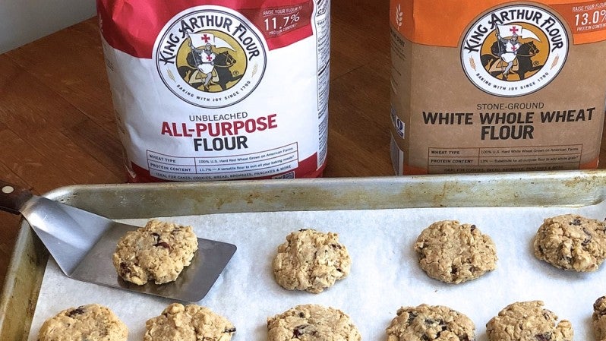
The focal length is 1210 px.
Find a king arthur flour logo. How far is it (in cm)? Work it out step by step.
Pixel: (210, 57)
Opposite edges: (154, 46), (265, 67)
Size in the image = sqrt((265 - 154)^2 + (67 - 46)^2) = 113 px
Physical size: about 8.2 cm
Distance from the camera = focal length * physical size / size in the image = 1210 * 8.2 / 113 = 87.8 cm
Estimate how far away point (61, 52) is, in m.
1.139
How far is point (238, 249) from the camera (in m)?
0.927
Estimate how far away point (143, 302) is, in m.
0.893
